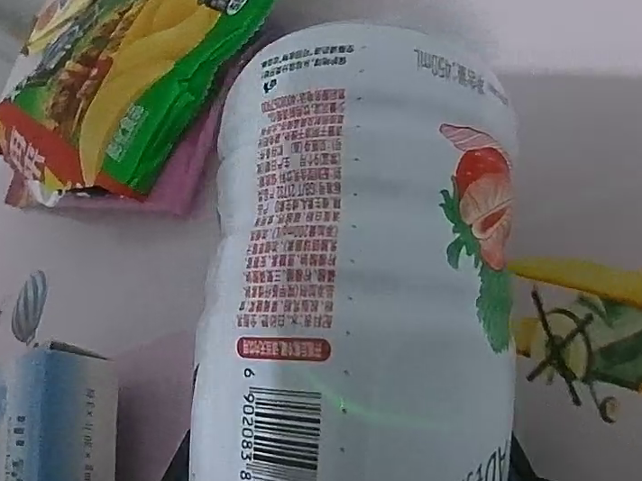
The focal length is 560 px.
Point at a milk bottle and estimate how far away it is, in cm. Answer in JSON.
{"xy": [350, 358], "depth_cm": 8.4}
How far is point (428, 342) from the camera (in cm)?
8.7
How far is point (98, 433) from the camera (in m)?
0.175
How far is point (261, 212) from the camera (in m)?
0.095
